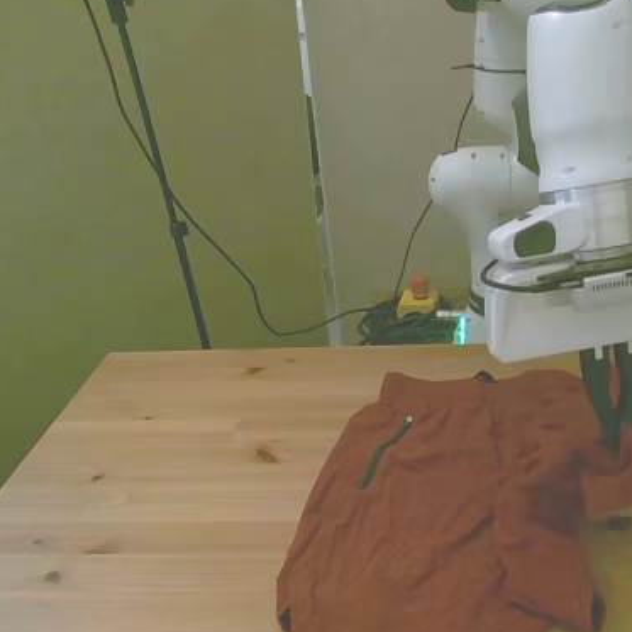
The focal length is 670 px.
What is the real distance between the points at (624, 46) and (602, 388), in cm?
25.1
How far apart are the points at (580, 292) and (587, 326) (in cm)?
2.7
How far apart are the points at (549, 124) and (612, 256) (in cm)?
10.6
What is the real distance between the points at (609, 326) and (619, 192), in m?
0.105
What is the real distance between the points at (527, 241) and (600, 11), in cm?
15.6
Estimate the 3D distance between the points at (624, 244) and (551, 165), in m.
0.080
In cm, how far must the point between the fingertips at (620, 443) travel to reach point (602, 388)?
5.8
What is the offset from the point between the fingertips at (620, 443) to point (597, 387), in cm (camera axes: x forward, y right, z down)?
-2.7, -2.8, -4.8
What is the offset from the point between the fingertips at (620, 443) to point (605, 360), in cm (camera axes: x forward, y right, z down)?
-3.3, -2.3, -7.0
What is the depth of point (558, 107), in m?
0.468
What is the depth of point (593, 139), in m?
0.467
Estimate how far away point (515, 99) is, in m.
0.543
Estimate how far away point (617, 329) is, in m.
0.527
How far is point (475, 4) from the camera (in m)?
0.830
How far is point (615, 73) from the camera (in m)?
0.453
